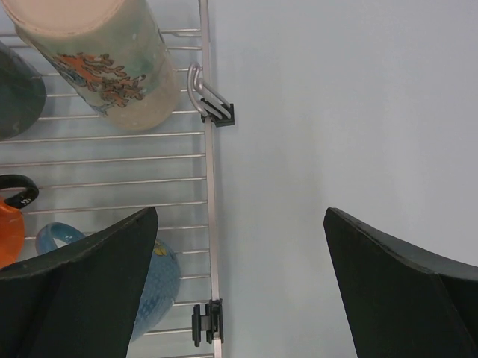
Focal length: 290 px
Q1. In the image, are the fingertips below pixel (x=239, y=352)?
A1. no

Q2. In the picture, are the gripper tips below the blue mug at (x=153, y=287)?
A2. no

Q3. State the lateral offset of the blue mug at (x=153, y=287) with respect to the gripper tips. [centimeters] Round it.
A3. 6 to the left

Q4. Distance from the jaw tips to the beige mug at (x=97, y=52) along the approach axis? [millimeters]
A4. 88

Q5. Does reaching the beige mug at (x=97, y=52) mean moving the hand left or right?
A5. left

